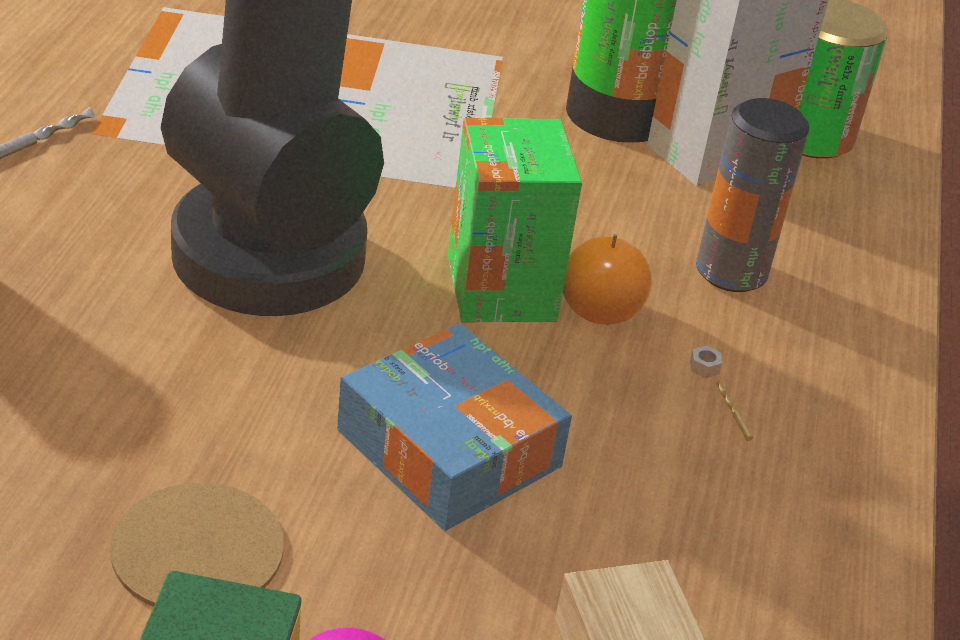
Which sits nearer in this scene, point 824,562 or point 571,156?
point 824,562

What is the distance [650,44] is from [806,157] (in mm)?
170

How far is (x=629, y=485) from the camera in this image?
0.956m

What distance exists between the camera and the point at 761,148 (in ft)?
3.419

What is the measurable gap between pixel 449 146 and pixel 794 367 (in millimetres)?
336

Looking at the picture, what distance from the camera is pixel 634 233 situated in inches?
45.87

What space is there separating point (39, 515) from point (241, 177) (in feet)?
0.795

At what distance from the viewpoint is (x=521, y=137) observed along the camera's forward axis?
103.4 centimetres

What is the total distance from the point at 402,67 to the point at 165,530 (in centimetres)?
55.9

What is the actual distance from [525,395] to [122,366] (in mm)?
259

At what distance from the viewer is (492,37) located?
4.514 ft

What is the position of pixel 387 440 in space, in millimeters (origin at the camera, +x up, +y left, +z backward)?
(-71, 54, -922)

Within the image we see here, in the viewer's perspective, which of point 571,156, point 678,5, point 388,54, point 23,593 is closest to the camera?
point 23,593

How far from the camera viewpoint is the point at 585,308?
3.446 ft

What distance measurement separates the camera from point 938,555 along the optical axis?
2109mm

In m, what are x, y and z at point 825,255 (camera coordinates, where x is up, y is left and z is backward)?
(0.048, -0.258, -1.169)

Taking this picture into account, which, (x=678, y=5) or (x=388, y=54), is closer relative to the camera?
(x=678, y=5)

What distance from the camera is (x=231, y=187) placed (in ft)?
3.245

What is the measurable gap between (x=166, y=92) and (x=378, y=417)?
44.8 cm

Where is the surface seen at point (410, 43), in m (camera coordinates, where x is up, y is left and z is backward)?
(0.239, 0.060, -1.352)

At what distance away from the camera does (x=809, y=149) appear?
126.7cm

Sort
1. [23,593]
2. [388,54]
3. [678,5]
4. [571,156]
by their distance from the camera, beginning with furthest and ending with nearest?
[388,54] → [678,5] → [571,156] → [23,593]
